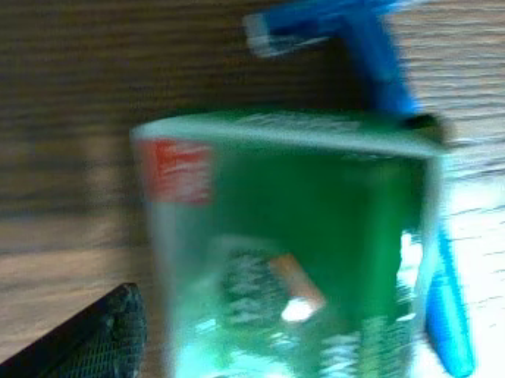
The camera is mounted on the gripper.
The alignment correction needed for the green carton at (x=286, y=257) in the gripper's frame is 4 millimeters left and 17 millimeters up.
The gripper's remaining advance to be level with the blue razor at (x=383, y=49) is 31 millimeters.
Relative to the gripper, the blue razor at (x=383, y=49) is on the right.
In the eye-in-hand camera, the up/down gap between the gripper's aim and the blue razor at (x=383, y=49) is 45 millimeters up.
